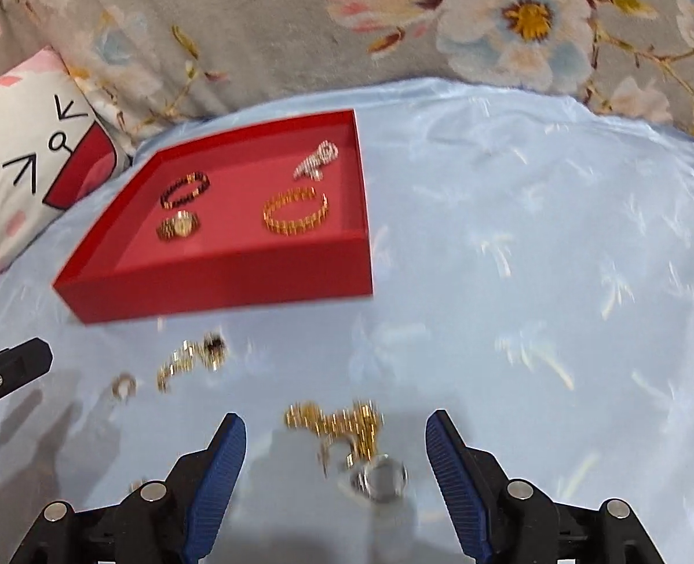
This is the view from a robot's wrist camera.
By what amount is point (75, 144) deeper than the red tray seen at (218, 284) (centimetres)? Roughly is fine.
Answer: roughly 22 centimeters
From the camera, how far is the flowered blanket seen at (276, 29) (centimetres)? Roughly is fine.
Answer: roughly 41 centimeters
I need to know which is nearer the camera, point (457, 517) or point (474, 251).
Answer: point (457, 517)
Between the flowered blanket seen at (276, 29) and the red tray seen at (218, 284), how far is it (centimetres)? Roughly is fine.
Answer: roughly 41 centimeters
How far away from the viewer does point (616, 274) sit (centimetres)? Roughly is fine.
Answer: roughly 21 centimeters
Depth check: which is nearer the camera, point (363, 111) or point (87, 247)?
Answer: point (87, 247)
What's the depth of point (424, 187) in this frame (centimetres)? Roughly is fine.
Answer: roughly 32 centimeters
